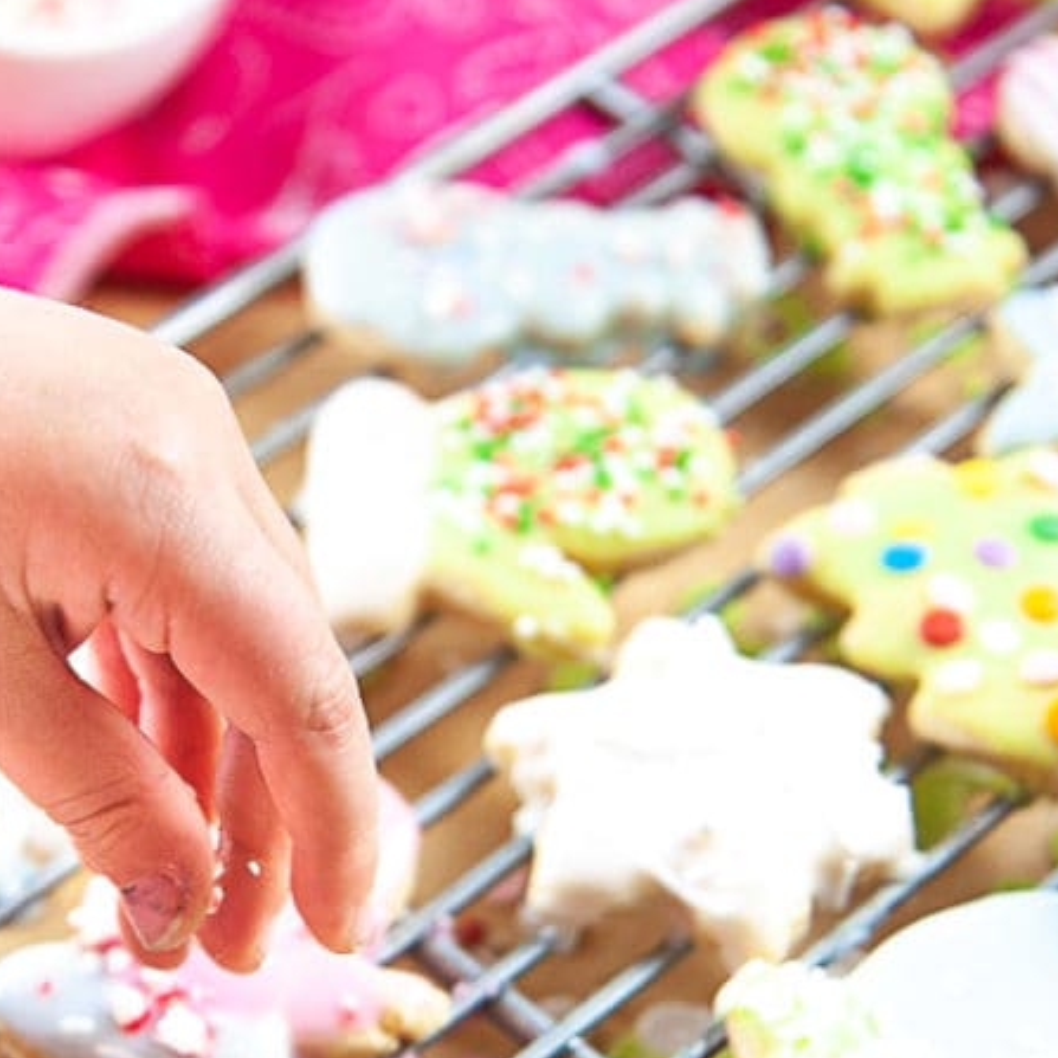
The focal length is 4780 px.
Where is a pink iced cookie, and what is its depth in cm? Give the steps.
Position in the image: (214, 1011)
Opposite edges: (5, 1042), (431, 983)
Size in pixels = sqrt((431 - 5)^2 + (1042 - 983)^2) = 430 px
Physical size ≈ 5.4 cm
Depth = focal length * physical size / size in pixels = 4780 * 5.4 / 430 = 60.0 cm
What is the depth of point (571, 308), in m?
0.68
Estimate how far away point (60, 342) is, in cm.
52.1
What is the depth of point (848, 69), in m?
0.71
